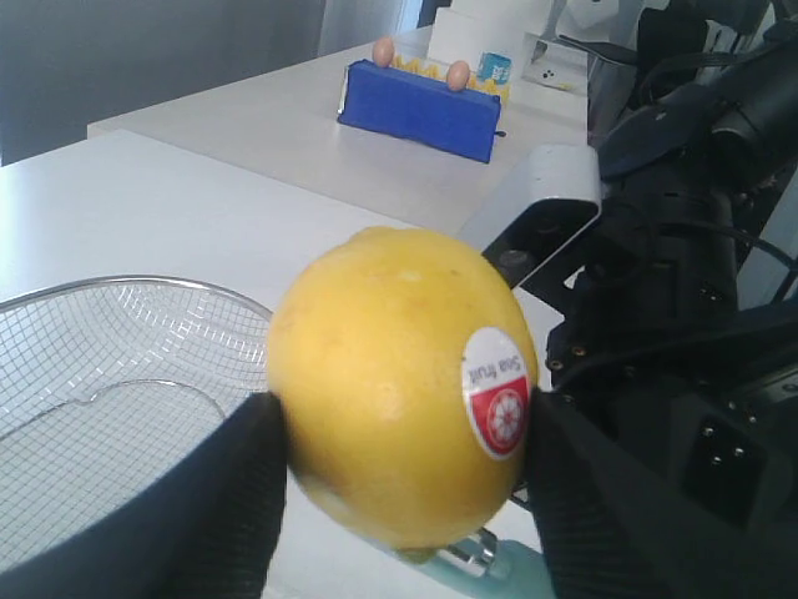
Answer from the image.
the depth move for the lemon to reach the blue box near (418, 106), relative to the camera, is farther
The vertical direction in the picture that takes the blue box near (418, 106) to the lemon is down.
